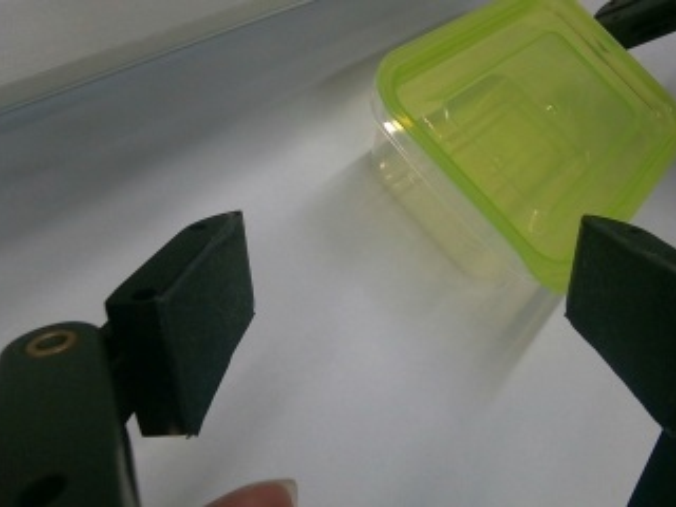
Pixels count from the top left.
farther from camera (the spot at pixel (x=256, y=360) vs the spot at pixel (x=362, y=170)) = The spot at pixel (x=362, y=170).
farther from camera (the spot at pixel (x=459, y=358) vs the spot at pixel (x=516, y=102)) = The spot at pixel (x=516, y=102).
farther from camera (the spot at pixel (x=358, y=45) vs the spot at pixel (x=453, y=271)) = The spot at pixel (x=358, y=45).
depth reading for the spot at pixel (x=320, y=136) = 21.3 centimeters.
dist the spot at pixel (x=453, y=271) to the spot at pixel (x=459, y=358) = 3.9 centimeters.
